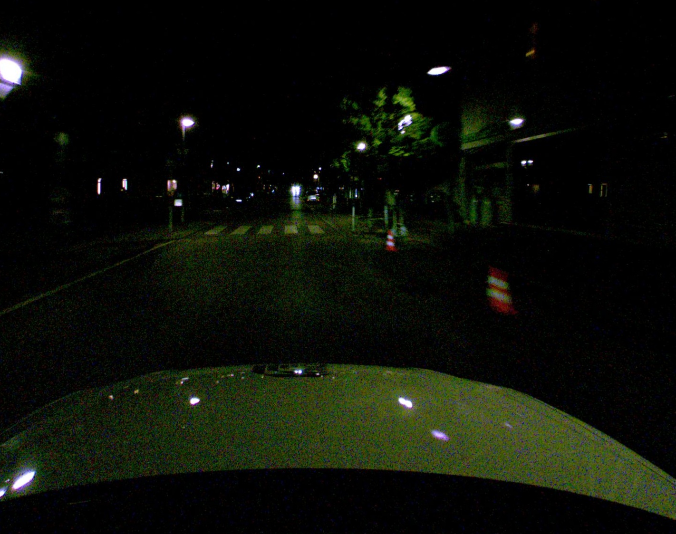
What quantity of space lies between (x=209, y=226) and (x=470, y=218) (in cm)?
1120

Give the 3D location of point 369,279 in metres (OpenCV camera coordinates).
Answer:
(0.54, 0.21, 8.30)

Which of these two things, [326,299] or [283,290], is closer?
[326,299]

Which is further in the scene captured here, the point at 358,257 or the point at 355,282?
the point at 358,257

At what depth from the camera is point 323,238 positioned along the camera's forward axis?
15.1m

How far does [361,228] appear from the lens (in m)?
18.5

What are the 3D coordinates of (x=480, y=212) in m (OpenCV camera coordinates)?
(5.93, -2.29, 19.98)

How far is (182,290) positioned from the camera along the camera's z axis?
7.19 m

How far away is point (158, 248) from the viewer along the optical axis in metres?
12.3

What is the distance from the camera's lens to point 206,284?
7716 mm

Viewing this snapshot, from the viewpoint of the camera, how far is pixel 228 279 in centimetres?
821

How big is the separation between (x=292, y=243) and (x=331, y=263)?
416 cm

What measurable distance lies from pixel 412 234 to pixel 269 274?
809cm

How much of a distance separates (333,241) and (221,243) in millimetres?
3427

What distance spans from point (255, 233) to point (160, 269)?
27.2 feet

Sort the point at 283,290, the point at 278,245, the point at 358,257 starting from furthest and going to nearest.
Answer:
the point at 278,245
the point at 358,257
the point at 283,290

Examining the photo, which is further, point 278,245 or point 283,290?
point 278,245

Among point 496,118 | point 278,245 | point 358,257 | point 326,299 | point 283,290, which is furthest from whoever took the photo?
point 496,118

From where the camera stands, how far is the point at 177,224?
2147 cm

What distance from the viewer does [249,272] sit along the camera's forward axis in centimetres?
891

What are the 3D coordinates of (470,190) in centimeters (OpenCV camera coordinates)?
(532, -306, 1909)

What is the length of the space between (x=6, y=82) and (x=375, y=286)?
9.34 meters

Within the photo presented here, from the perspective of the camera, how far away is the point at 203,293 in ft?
23.1
